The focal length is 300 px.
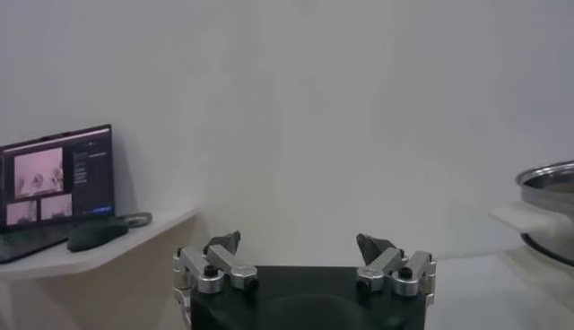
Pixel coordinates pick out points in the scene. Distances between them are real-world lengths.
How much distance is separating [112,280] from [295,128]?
701 mm

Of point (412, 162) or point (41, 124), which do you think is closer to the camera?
point (412, 162)

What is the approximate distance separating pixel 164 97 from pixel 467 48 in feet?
2.426

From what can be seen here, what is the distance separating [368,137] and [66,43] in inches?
34.61

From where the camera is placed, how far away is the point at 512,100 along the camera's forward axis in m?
0.625

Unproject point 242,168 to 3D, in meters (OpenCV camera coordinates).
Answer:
(-0.117, 0.005, 0.754)

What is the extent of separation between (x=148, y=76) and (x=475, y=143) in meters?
0.825

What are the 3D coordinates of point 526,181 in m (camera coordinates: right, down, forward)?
(0.328, 0.021, 0.403)

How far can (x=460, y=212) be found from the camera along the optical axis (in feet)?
2.162

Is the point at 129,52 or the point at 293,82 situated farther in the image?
the point at 129,52

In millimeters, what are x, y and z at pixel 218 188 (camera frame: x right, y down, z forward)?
(-183, 59, 771)

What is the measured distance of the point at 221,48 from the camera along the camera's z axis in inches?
29.33

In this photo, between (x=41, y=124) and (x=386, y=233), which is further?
(x=41, y=124)

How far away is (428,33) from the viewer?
650 millimetres

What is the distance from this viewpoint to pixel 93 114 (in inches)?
32.76

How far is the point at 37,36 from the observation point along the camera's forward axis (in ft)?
2.794

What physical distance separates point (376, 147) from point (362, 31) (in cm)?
26.8

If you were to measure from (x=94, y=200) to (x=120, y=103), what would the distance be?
0.271m

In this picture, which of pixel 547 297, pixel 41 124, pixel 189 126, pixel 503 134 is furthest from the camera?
pixel 41 124

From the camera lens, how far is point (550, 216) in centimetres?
30.1

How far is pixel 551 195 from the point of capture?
0.304 metres

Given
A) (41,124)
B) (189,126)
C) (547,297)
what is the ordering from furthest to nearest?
(41,124), (189,126), (547,297)

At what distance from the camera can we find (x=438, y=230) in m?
0.671
